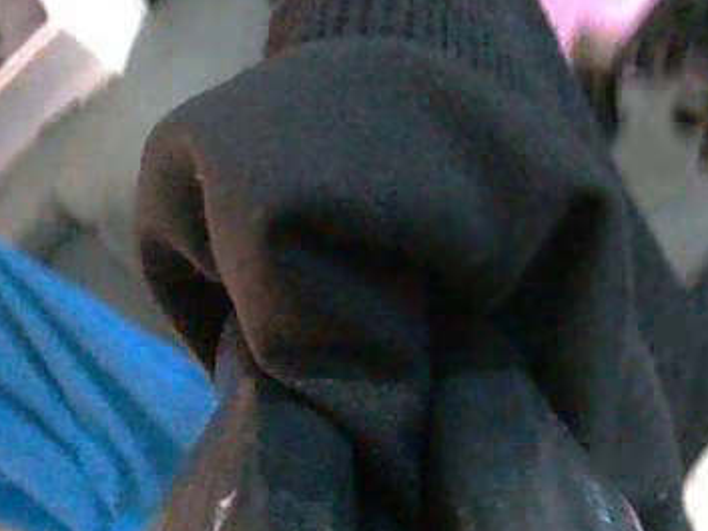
Query: i need the depth for pixel (339, 505)
[centimetres]
Result: 6 cm.
Query: Is pixel (494, 443) nearer than 3.9 cm to the camera or not? Reply YES or NO.
Result: NO.
Query: Tell me the distance between pixel (410, 523) and pixel (339, 505). [centimetres]
Result: 1 cm.
Query: Give me the depth of pixel (123, 523). [centimetres]
Result: 95 cm.
Query: Give me the direct distance from pixel (51, 527) to pixel (123, 523). [centimetres]
Result: 8 cm.
